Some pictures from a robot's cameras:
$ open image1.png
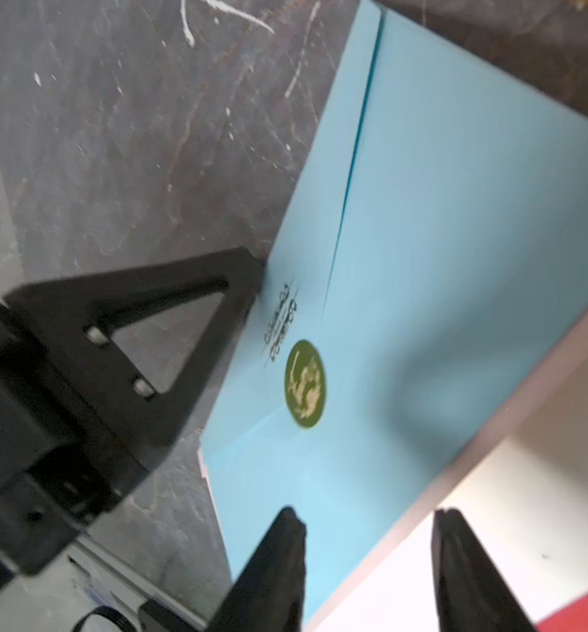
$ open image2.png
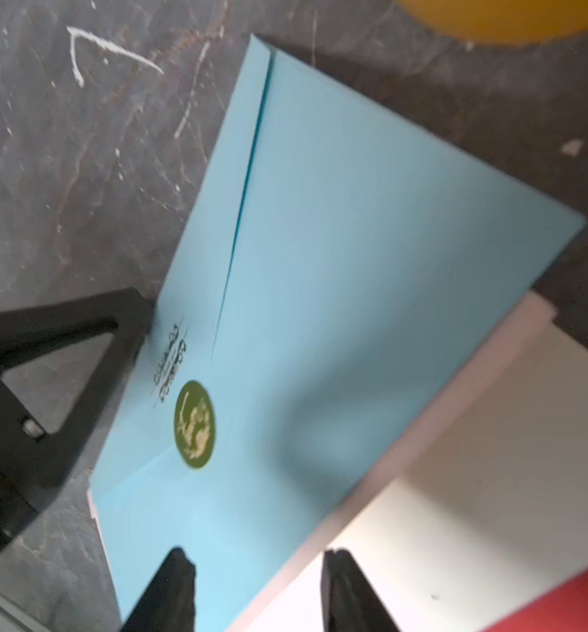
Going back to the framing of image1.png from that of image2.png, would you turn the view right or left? left
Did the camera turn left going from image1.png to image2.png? no
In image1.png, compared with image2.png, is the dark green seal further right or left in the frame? right
